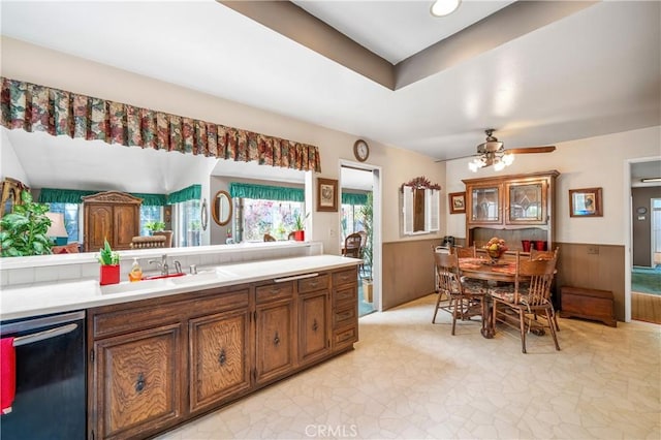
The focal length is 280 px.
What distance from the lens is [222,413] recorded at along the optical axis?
1.91 m

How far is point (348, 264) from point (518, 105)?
2.29 metres

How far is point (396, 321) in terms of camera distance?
3.63 meters

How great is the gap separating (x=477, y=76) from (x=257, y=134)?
77.4 inches

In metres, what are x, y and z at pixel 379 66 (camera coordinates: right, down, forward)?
(0.39, -1.23, 2.25)

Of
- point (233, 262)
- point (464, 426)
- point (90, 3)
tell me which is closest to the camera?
point (90, 3)

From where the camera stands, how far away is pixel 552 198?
3.97 metres

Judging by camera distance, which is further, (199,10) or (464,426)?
(464,426)

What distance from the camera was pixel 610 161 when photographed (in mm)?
3705

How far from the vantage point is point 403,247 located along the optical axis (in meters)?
4.45

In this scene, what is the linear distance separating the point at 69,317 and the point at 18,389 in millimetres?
354

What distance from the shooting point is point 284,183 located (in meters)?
6.50

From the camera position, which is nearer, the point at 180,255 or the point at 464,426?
the point at 464,426

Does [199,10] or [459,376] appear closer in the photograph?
[199,10]

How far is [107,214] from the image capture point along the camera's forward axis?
4969 mm

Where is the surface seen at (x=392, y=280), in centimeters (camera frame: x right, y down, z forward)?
(95, 92, 424)

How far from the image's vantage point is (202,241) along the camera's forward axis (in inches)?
207

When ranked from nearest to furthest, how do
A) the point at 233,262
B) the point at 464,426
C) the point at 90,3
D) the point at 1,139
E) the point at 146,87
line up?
the point at 90,3, the point at 464,426, the point at 146,87, the point at 233,262, the point at 1,139

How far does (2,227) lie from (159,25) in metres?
1.86

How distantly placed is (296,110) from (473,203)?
3.35m

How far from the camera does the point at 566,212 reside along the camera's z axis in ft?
13.3

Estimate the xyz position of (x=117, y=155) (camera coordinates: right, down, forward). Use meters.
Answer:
(-3.44, -1.04, 4.51)

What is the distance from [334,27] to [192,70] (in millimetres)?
1103
